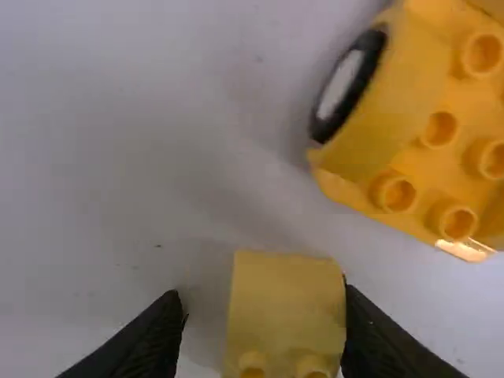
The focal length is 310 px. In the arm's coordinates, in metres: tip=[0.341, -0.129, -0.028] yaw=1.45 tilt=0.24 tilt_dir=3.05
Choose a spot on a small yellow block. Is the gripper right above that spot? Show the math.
Small yellow block: at (285, 308)
Spot straight below the gripper: (260, 303)
Gap right in the image ~ 0.007 m
Gap up in the image ~ 0.008 m
Image right, in the arm's axes = (cos(yaw), sin(yaw)) = (cos(1.45), sin(1.45)) = (0.121, 0.993)
Image up, in the arm's axes = (-sin(yaw), cos(yaw)) = (-0.993, 0.121)
Move = gap right * image right + gap up * image up = 0.007 * (0.121, 0.993) + 0.008 * (-0.993, 0.121) = (-0.007, 0.008) m
New position = tip + move = (0.341, -0.129) + (-0.007, 0.008) = (0.334, -0.121) m
Distance to move = sqrt((-0.007)**2 + 0.008**2) = 0.011 m
Lined up (within 0.02 m)? 0.011 < 0.02, so yes
